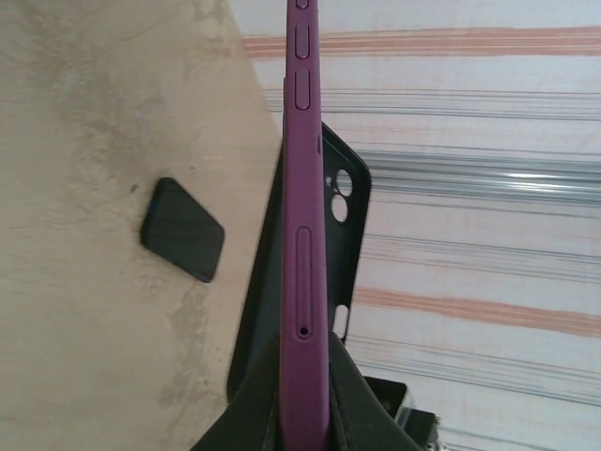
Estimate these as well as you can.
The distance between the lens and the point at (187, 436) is 458 mm.
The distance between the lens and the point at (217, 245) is 465 mm.
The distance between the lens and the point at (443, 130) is 623 mm.
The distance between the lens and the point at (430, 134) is 640 mm.
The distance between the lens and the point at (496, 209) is 688 mm.
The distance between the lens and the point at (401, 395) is 242 mm.
